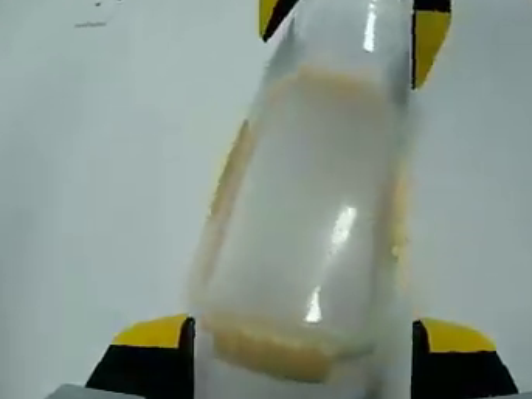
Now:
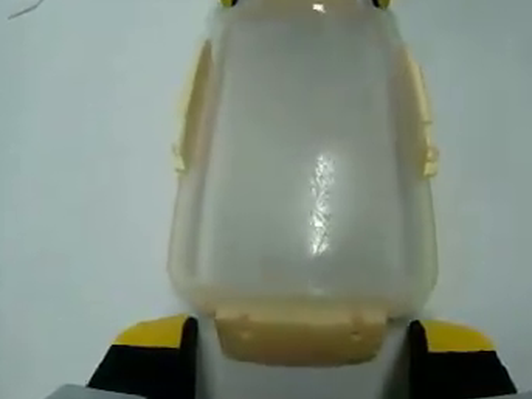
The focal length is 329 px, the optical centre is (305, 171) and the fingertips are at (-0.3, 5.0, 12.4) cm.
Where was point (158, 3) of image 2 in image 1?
[216, 54]
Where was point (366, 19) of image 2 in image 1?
[399, 94]
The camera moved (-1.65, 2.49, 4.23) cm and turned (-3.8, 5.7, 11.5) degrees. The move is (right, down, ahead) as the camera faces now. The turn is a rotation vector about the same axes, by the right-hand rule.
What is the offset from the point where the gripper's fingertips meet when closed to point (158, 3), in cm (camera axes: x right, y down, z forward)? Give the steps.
In image 1: (216, 54)
Lens distortion: too large to triangulate
Depth ≈ 20.3 cm
Right of the camera ≈ -10.8 cm
Down from the camera ≈ -12.4 cm
From the fingertips = (right, down, depth) − fingertips = (-10.8, -12.4, 20.3) − (-0.3, 5.0, 12.4) = (-10.5, -17.4, 7.9) cm
Between the fingers? no
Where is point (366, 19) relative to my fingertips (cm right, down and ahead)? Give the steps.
In image 1: (399, 94)
Lens distortion: too large to triangulate
Depth ≈ 18.9 cm
Right of the camera ≈ 3.9 cm
Down from the camera ≈ -9.6 cm
From the fingertips = (right, down, depth) − fingertips = (3.9, -9.6, 18.9) − (-0.3, 5.0, 12.4) = (4.2, -14.6, 6.5) cm
Between the fingers? no
